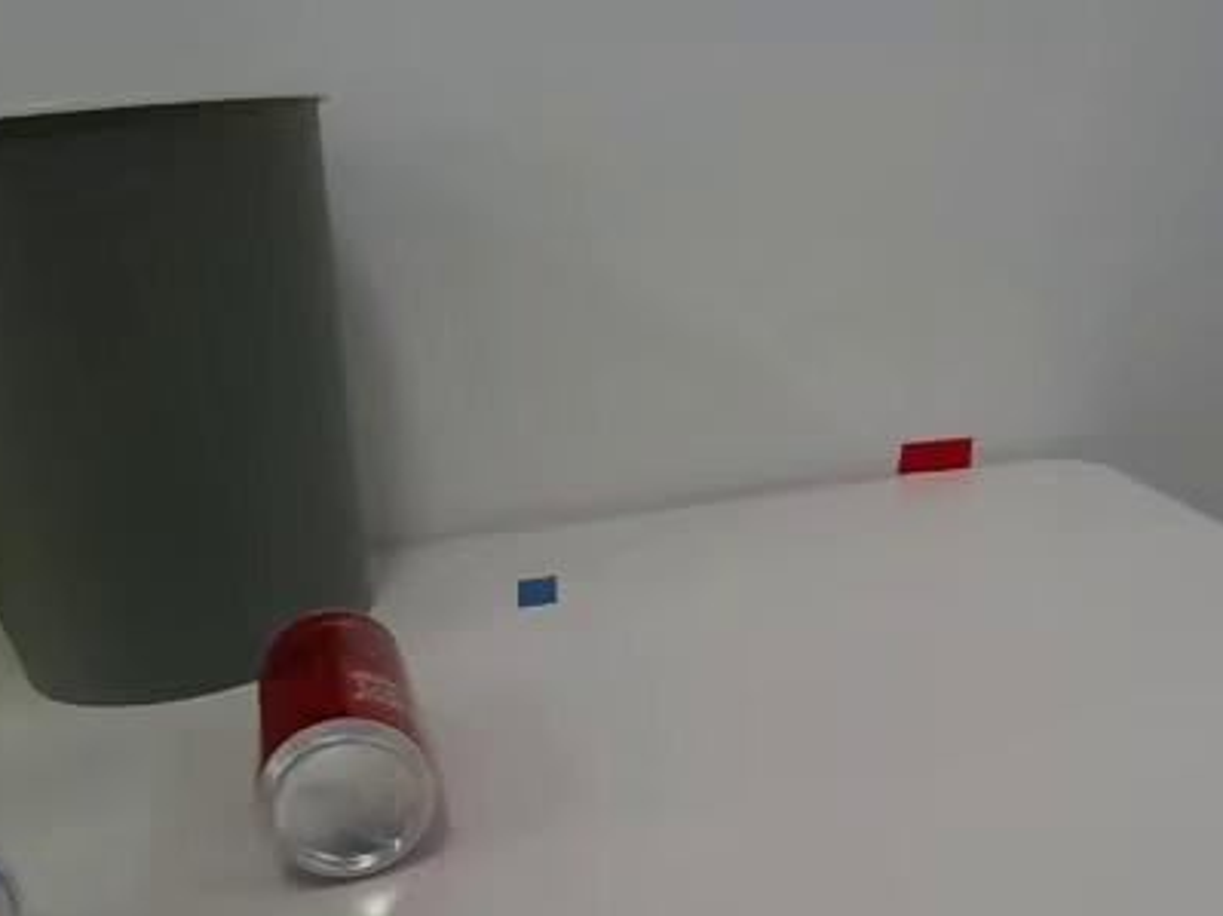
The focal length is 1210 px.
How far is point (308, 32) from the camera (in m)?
0.57
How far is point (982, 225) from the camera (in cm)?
65.9
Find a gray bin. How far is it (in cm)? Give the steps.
Position in the image: (151, 421)
Edge pixels: (122, 107), (175, 699)
Span in pixels = √((175 - 122)² + (699 - 107)²) = 594 px
Real span ≈ 23.3 cm
Distance = focal length × real span / span in pixels = 1210 × 23.3 / 594 = 47.5 cm
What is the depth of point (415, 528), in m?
0.69
